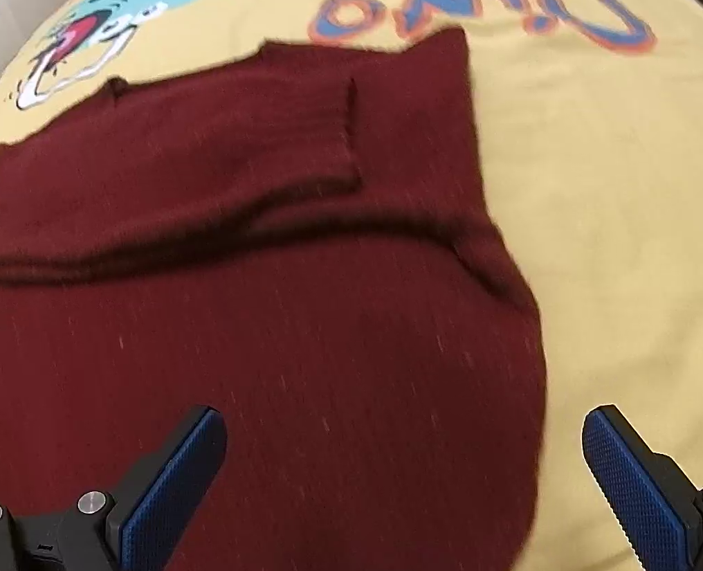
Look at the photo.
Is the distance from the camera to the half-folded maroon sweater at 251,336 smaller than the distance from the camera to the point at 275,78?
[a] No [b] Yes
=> b
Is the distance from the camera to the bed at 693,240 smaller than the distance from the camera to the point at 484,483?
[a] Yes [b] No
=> b
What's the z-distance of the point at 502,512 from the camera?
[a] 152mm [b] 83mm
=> a
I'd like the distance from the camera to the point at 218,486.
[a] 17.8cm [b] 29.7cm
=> a
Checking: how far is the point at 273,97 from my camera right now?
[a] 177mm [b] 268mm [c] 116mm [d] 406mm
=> b
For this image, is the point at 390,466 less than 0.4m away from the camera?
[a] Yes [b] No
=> a
